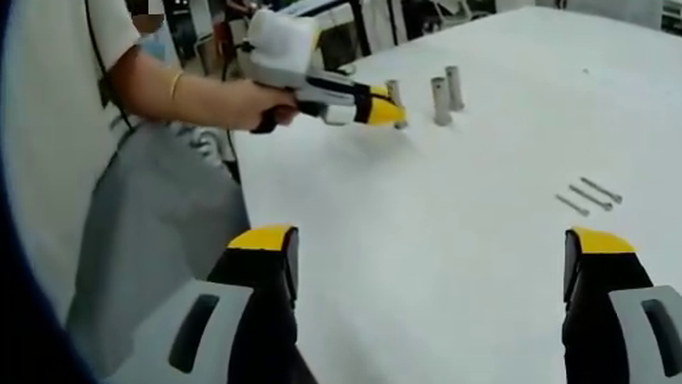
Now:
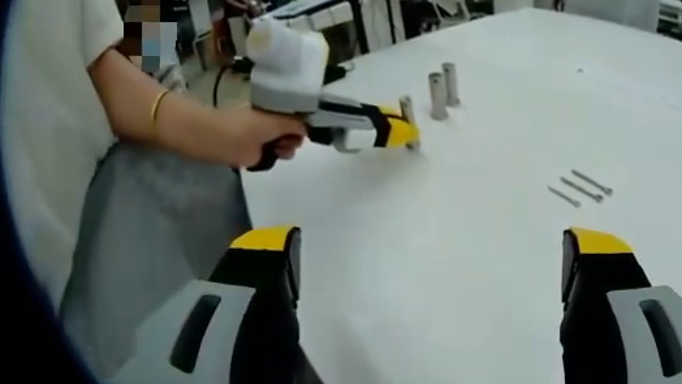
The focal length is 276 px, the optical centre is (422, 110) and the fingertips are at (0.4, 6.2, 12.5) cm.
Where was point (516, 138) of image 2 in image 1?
[521, 143]
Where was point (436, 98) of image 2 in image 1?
[439, 103]
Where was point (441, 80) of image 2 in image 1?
[444, 84]
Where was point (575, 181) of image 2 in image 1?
[584, 189]
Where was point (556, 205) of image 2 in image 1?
[564, 213]
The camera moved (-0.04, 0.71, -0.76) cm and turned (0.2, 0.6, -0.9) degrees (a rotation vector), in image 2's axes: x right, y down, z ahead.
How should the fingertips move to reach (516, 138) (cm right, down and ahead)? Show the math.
Same point in image 1: (521, 143)
Lens distortion: small
Corrected for the turn = (521, 143) rotated by (-0.2, -0.6, 0.9) degrees = (517, 145)
Shift in y = 145 - 138 = 7 px, too small to triangulate
Depth by eye ≈ 32.8 cm
Right of the camera ≈ 11.6 cm
Down from the camera ≈ 3.5 cm
Offset = (right, down, depth) - fingertips = (11.6, 3.5, 32.8) - (0.4, 6.2, 12.5) = (11.2, -2.7, 20.3) cm
If I closed now, would that point be between the fingertips? no
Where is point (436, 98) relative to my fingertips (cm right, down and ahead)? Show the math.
Same point in image 1: (439, 103)
Lens distortion: small
Corrected for the turn = (439, 103) rotated by (-0.2, -0.6, 0.9) degrees = (436, 104)
Shift in y = 104 - 98 = 6 px, too small to triangulate
Depth by eye ≈ 37.5 cm
Right of the camera = (x - centre x) * depth / focal length = (436 - 422) * 37.5 / 276 = 1.9 cm
Down from the camera = (y - centre y) * depth / focal length = (98 - 110) * 37.5 / 276 = -1.6 cm
Offset = (right, down, depth) - fingertips = (1.9, -1.6, 37.5) - (0.4, 6.2, 12.5) = (1.5, -7.8, 25.0) cm
If I closed now, would that point be between the fingertips? no
